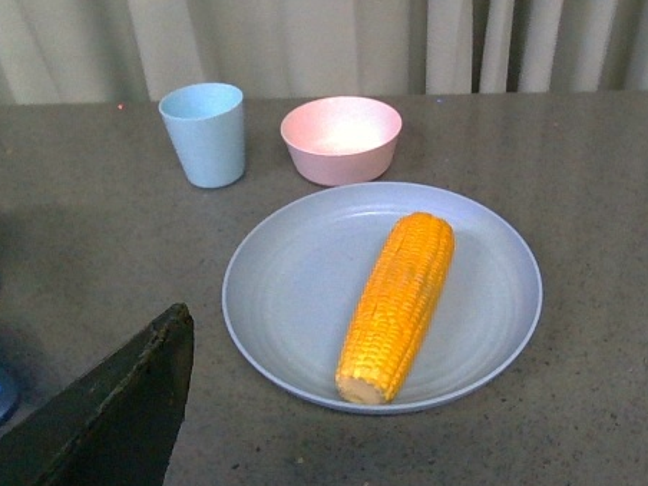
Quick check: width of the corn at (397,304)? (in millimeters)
46 millimeters
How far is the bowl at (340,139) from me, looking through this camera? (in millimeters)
599 millimeters
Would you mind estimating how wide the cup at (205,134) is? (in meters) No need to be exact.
0.07 meters
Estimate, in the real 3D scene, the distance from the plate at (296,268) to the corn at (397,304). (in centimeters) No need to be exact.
11 centimeters
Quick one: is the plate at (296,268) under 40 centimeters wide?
yes
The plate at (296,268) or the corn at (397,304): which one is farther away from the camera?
the plate
